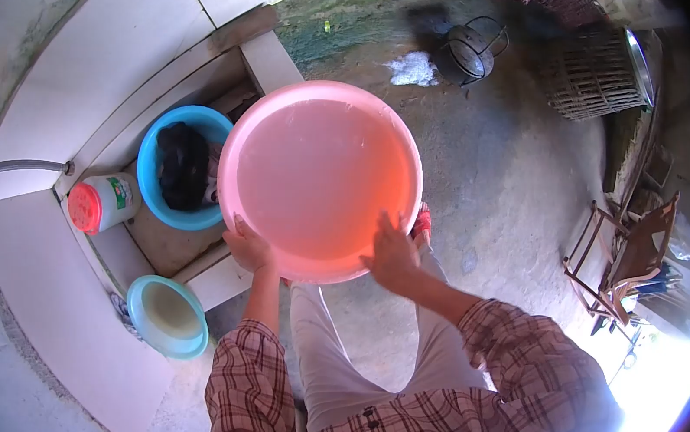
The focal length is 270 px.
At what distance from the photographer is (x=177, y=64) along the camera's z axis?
0.51 m

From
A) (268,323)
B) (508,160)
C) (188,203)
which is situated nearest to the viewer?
(268,323)

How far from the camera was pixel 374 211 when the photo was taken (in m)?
0.54

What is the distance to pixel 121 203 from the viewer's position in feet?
2.00

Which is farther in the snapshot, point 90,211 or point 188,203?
point 188,203

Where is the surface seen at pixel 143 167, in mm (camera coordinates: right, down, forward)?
(-594, -139, 614)

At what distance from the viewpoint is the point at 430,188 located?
107.8 cm

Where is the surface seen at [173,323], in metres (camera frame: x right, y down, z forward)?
(-0.491, 0.321, 0.616)

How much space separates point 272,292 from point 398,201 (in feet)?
1.00

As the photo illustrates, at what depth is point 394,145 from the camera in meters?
0.53

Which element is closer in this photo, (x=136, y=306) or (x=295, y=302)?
(x=136, y=306)

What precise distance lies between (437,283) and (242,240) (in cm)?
35.9

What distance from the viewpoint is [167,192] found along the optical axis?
2.194 ft

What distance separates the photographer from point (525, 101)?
1.13 metres

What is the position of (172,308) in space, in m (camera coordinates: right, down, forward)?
(-0.492, 0.275, 0.623)

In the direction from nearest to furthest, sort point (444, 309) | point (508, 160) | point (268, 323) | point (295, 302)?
point (268, 323) < point (444, 309) < point (295, 302) < point (508, 160)

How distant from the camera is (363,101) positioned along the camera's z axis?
47.3cm

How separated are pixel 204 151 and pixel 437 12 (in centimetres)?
115.6

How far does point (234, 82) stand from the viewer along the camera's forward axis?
69.5 centimetres

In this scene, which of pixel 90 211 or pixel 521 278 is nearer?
pixel 90 211

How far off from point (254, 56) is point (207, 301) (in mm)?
654

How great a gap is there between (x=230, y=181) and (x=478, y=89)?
3.849ft

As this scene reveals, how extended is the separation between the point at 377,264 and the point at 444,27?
116.9 centimetres
